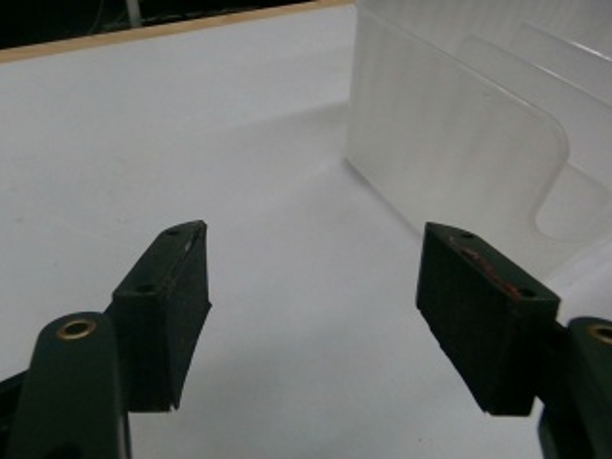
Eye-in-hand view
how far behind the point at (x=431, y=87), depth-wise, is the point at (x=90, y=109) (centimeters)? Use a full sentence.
Seen from the camera, the point at (x=90, y=109) lies further off than the point at (x=431, y=87) by about 9.7 cm.
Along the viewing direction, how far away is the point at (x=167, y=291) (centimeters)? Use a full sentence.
From where the picture was taken, the point at (x=167, y=291) is about 7.0 cm away.
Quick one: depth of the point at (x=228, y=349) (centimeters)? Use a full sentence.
Looking through the camera, the point at (x=228, y=349) is about 16.9 cm away.
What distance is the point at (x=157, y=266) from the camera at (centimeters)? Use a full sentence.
From the lens, the point at (x=157, y=266) is about 7.7 cm away.
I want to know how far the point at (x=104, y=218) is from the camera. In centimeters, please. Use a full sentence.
The point at (x=104, y=218) sits 20.7 cm from the camera.
